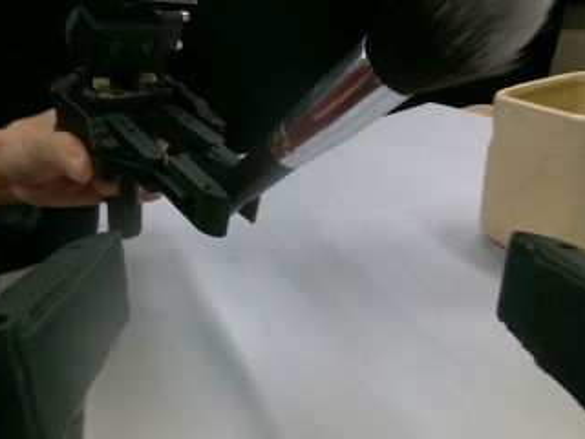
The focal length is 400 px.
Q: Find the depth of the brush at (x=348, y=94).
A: 11.3 centimeters
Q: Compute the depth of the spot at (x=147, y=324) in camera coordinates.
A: 27.1 centimeters
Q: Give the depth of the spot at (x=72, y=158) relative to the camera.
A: 19.4 centimeters
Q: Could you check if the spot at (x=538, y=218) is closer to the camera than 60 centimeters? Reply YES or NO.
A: YES
